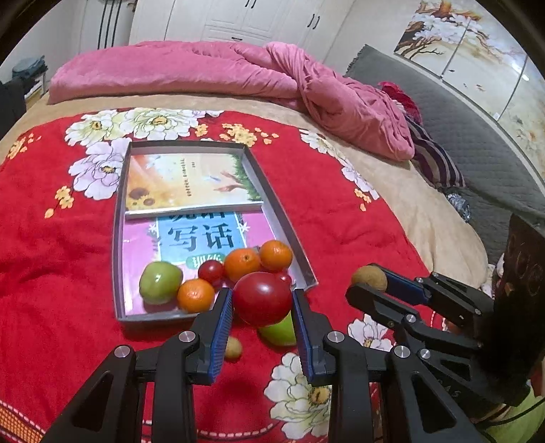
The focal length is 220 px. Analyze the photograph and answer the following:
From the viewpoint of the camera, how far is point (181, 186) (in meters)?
0.311

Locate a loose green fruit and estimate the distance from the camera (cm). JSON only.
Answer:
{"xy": [280, 331], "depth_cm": 21.2}

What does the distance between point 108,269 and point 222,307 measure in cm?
19.6

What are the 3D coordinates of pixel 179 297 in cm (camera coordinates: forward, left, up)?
(19.3, 9.0, -7.3)

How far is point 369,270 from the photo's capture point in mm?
145

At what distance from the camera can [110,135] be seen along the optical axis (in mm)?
326

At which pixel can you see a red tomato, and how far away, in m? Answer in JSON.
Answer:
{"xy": [261, 298], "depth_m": 0.106}

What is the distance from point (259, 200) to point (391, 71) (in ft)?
6.496

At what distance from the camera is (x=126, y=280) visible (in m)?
0.201

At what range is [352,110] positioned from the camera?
0.633 m

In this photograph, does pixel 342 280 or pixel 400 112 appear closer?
pixel 342 280

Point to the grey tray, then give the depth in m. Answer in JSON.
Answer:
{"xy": [118, 221], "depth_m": 0.222}

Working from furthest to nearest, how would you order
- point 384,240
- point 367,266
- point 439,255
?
point 439,255, point 384,240, point 367,266

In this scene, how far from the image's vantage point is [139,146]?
1.054 ft

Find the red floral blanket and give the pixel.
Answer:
[47,264]

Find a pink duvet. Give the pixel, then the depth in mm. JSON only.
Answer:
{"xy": [204, 76], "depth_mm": 581}

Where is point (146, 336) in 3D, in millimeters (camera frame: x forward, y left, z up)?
(173, 127, -114)

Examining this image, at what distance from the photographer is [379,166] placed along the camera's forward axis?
2.311ft

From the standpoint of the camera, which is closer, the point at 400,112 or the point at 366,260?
the point at 366,260

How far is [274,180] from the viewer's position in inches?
16.15

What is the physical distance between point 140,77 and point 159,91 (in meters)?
0.088

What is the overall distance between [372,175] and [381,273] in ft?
1.832
